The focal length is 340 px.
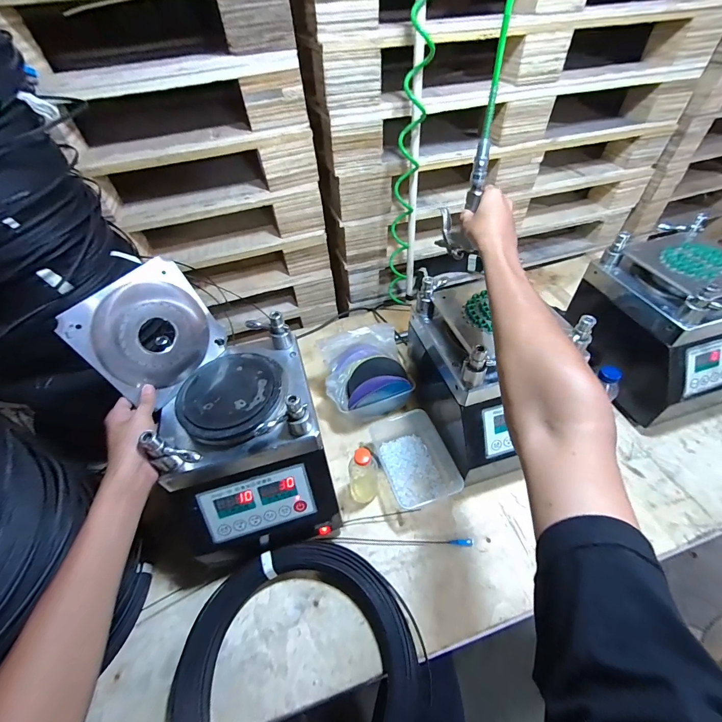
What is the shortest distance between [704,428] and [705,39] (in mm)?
1003

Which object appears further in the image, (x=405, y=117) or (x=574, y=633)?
(x=405, y=117)

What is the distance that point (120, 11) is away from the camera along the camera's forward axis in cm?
80.5

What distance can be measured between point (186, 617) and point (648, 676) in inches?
24.07

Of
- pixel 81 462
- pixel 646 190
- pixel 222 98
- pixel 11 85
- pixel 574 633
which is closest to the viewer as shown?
pixel 574 633

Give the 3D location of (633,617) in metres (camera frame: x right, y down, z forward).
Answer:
(0.134, 0.126, 0.168)

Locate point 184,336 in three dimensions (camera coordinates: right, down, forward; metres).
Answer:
(-0.274, -0.038, 0.531)

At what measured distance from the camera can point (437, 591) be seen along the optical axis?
0.547 m

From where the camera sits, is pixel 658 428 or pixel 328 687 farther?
pixel 658 428

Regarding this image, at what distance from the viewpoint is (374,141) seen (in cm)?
80.3

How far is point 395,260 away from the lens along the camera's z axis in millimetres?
1019

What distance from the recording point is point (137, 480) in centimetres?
40.5

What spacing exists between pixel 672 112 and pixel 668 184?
245mm

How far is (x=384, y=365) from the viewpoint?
0.724m

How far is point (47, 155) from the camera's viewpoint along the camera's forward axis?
50.3cm

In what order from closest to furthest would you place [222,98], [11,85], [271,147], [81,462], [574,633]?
1. [574,633]
2. [11,85]
3. [81,462]
4. [271,147]
5. [222,98]

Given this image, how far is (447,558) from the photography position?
575 mm

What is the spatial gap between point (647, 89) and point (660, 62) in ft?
0.195

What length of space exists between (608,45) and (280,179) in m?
1.254

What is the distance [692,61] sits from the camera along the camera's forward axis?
90.3cm

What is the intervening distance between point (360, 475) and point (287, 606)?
0.235 metres

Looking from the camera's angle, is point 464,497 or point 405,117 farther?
point 405,117

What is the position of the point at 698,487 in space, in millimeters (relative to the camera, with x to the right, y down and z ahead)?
(622, 232, 628)
